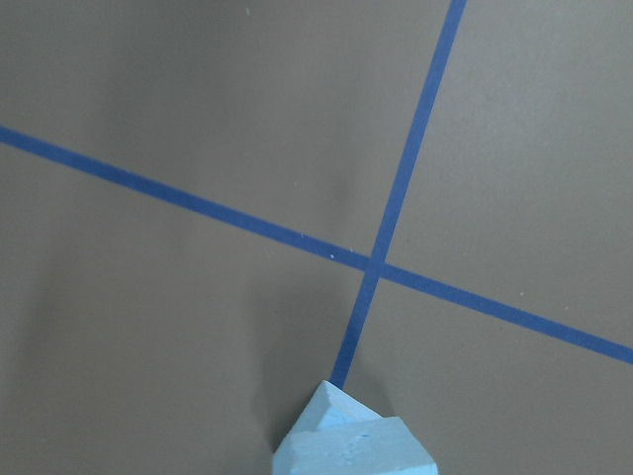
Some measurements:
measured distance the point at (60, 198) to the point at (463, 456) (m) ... 0.308
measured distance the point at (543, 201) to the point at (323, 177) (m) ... 0.148
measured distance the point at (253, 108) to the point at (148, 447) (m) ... 0.228
